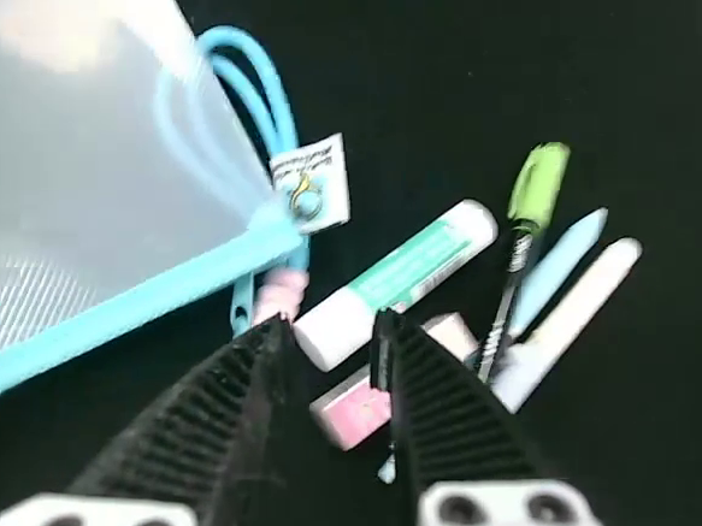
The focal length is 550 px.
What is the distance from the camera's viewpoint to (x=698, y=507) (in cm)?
22.7

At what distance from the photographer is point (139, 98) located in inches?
7.57

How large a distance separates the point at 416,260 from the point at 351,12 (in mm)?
112

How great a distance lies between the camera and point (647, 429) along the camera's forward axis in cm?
22.8

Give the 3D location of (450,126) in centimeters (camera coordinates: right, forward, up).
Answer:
(4.2, 23.0, 5.7)

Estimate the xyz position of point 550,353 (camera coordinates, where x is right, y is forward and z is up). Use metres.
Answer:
(0.077, 0.212, -0.035)

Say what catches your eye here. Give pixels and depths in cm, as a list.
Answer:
- green highlighter (529, 208): 21.9 cm
- white pen (583, 296): 22.6 cm
- white tag (313, 183): 18.5 cm
- light blue pen (565, 261): 22.8 cm
- blue loop strap (246, 87): 20.3 cm
- pink eraser (366, 405): 17.8 cm

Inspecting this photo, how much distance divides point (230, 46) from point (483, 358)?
14.9cm

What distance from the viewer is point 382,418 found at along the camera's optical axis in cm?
17.8

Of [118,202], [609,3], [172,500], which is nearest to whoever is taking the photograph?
[172,500]

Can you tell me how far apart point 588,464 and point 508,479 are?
0.157 meters

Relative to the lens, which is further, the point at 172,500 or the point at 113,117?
the point at 113,117

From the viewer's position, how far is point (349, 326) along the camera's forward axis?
178 millimetres

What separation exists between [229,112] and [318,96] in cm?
3.6

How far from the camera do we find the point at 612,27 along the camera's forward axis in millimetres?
271

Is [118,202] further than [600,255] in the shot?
No

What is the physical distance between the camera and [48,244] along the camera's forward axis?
0.174 m

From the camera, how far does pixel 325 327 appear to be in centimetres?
17.7
